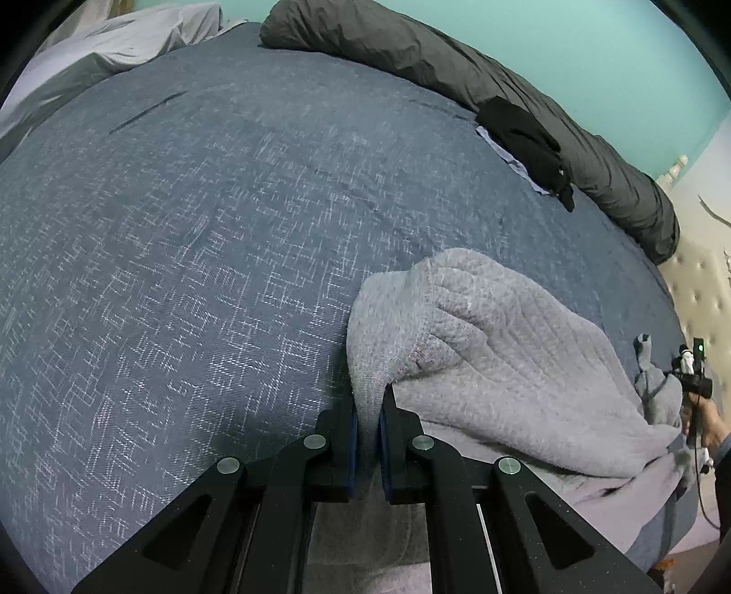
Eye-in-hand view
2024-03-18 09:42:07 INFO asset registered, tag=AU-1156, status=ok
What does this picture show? It shows a wrist-camera view of a black gripper pinching a pale grey piece of clothing on a bed, with a hand holding a device at the right edge.
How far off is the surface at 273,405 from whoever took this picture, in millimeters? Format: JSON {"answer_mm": 151}
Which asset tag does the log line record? AU-1156
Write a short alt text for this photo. A black gripper holds a light grey garment over a bed with a blue patterned cover.
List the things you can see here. A black gripper, a light grey garment, a blue patterned bedspread, a rolled grey cover, a small black cloth item, a tufted cream headboard, and a hand holding a device.
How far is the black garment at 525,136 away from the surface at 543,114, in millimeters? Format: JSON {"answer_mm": 302}
